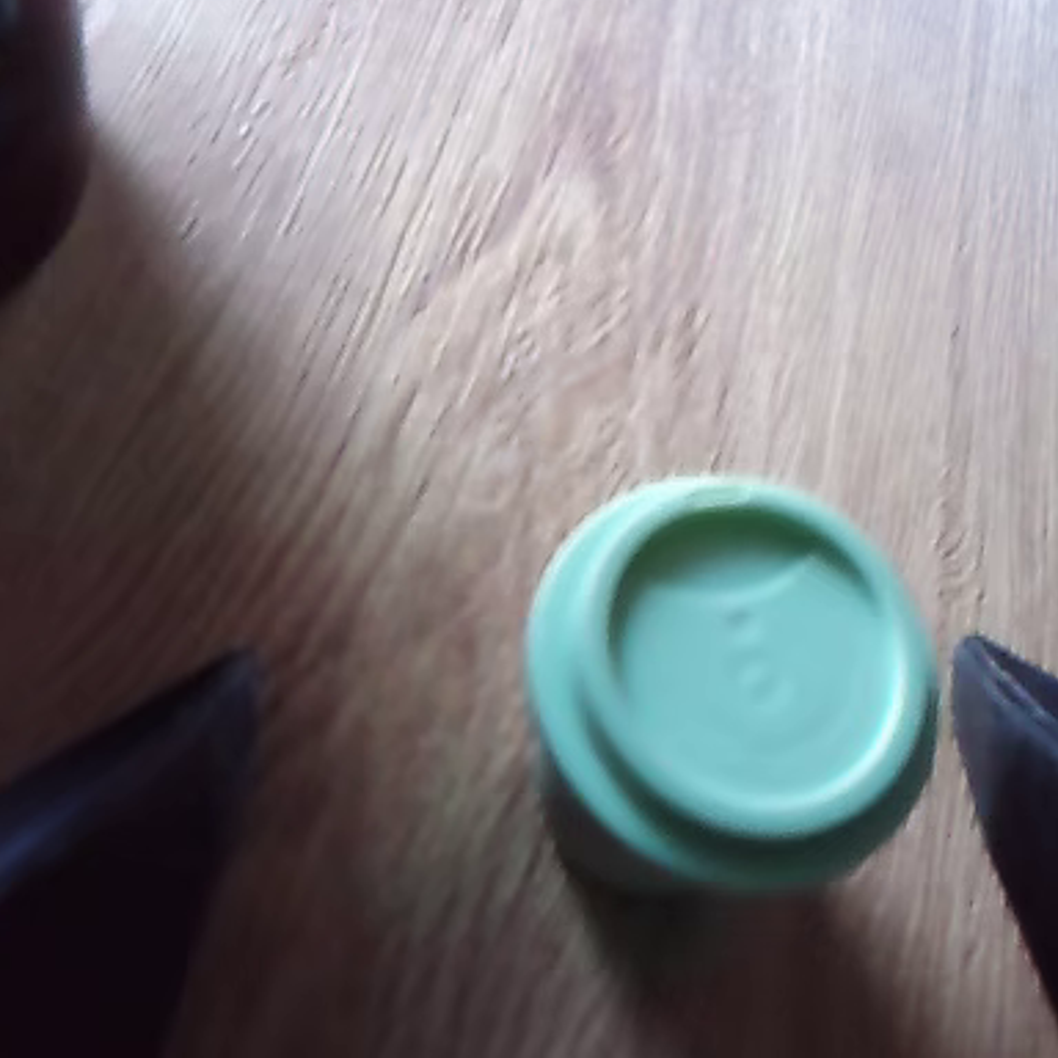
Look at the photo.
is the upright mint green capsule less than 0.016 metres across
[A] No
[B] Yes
A
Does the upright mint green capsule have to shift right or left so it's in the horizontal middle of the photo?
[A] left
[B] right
A
